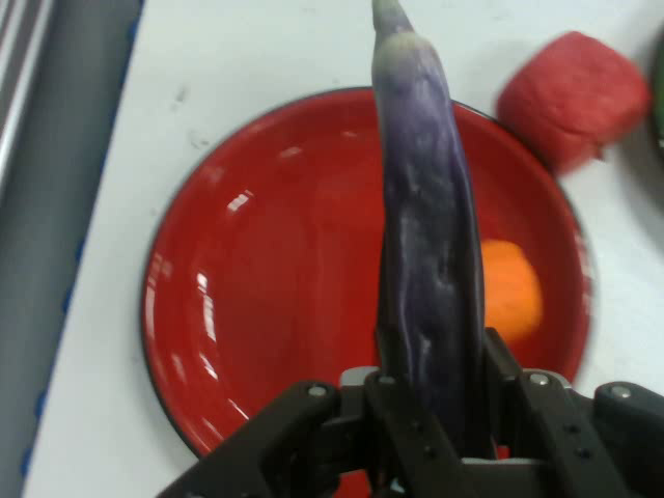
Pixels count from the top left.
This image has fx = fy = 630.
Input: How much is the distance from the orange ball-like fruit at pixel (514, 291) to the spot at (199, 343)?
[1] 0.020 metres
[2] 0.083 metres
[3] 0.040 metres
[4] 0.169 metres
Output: [4]
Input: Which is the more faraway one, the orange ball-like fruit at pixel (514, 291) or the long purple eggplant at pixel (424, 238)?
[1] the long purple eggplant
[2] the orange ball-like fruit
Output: [2]
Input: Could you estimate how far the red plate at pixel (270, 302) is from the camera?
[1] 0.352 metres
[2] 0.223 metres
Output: [1]
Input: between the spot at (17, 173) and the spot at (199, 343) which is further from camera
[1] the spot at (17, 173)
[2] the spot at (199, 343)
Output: [1]
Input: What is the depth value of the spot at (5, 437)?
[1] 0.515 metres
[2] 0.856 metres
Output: [1]
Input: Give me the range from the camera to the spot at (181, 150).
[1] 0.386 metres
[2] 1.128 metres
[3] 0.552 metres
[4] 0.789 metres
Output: [1]
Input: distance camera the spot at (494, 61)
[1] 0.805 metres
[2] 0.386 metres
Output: [2]
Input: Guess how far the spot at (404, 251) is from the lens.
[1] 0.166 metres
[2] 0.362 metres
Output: [1]
